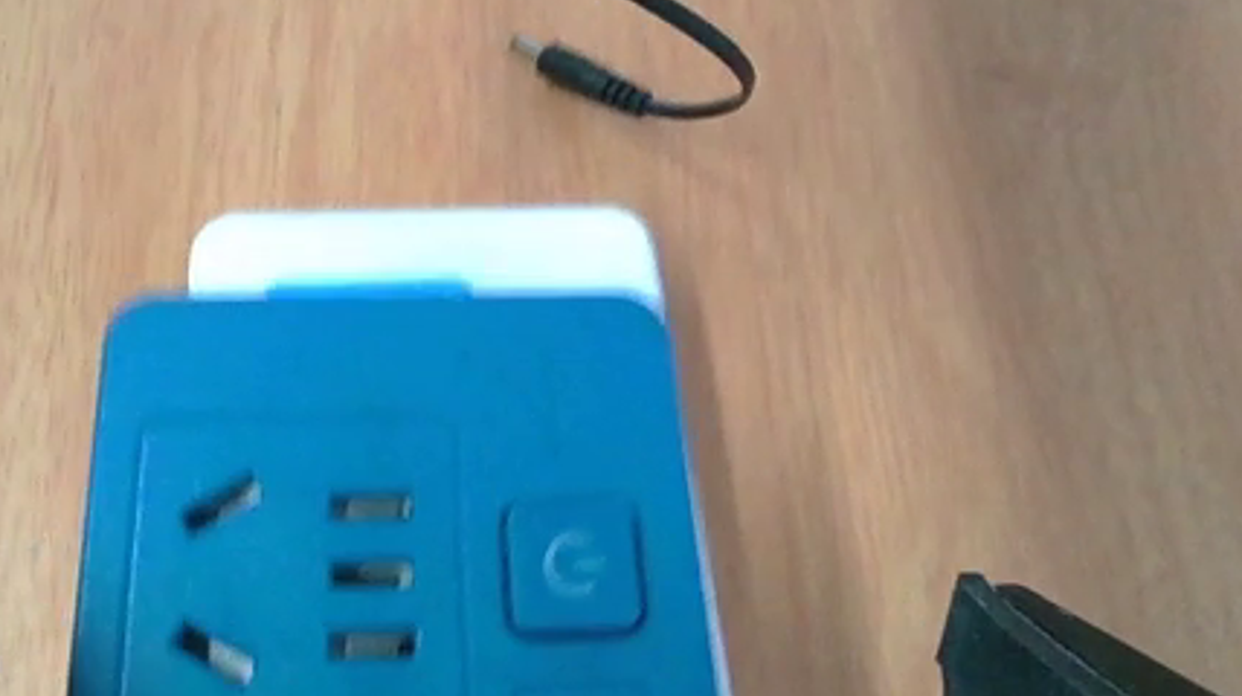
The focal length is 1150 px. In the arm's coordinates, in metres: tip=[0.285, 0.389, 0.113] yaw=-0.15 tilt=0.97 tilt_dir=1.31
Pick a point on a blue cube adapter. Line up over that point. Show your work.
Blue cube adapter: at (393, 688)
Spot straight below the gripper: (446, 667)
Offset right in the picture ≈ -0.005 m
Offset up in the picture ≈ -0.002 m
Picture right, in the arm's axes = (cos(yaw), sin(yaw)) = (cos(-0.15), sin(-0.15)) = (0.989, -0.149)
Picture up, in the arm's axes = (-sin(yaw), cos(yaw)) = (0.149, 0.989)
Move = offset right × picture right + offset up × picture up = -0.005 × (0.989, -0.149) + (-0.002) × (0.149, 0.989) = (-0.005, -0.001) m
New position = tip + move = (0.285, 0.389) + (-0.005, -0.001) = (0.280, 0.388) m
Distance to move = √((-0.005)² + (-0.001)²) = 0.005 m
Lined up before the move (within 0.02 m)? 0.005 < 0.02, so yes
